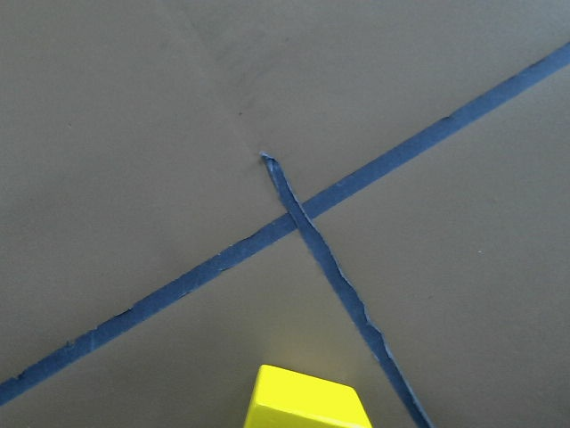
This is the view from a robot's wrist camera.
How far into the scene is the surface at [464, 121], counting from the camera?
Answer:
The surface at [464, 121] sits about 22.0 cm away.
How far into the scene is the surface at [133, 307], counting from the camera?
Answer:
The surface at [133, 307] sits about 21.3 cm away.
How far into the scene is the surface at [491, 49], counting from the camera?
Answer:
The surface at [491, 49] sits about 22.3 cm away.
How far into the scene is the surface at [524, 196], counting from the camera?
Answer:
The surface at [524, 196] sits about 21.7 cm away.
